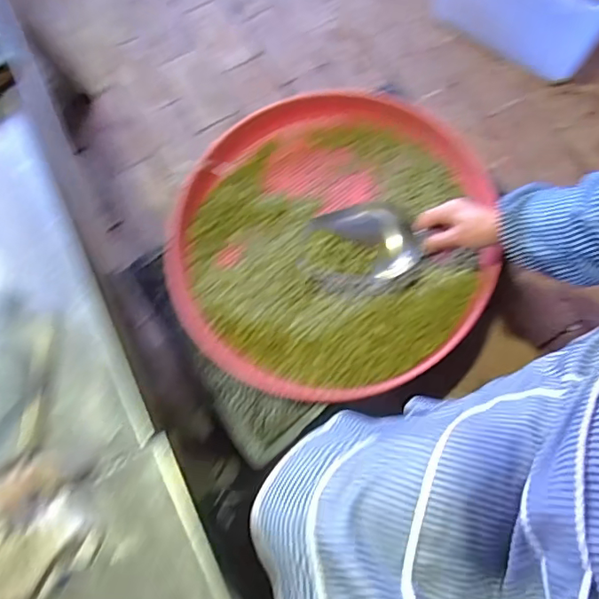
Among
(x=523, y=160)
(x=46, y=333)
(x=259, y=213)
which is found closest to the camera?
(x=46, y=333)

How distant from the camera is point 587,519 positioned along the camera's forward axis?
1.251 feet

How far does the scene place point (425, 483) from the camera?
19.11 inches

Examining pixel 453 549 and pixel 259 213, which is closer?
pixel 453 549

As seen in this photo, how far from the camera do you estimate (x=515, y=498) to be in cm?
46.0

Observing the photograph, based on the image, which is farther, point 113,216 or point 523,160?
point 113,216

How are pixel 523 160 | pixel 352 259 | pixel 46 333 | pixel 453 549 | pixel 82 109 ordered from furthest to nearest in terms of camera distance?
1. pixel 82 109
2. pixel 523 160
3. pixel 352 259
4. pixel 46 333
5. pixel 453 549

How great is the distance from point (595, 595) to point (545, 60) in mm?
1150

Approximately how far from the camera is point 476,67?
1.198m

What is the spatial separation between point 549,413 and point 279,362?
1.369ft

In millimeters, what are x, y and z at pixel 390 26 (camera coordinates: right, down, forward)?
(245, -743, 1319)

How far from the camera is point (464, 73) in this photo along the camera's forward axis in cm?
120.4

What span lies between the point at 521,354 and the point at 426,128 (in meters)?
0.496

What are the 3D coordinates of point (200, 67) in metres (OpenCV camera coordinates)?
(-0.249, -0.591, 1.309)

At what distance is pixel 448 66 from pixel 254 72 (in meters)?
0.490

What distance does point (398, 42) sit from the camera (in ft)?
4.271

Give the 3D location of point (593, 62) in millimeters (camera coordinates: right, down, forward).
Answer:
(742, -599, 1173)

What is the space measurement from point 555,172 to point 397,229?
59.3 centimetres

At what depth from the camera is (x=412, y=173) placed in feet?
2.876

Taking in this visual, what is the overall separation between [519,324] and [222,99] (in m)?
0.861

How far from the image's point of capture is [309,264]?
2.453 ft

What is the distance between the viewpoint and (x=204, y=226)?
892 mm
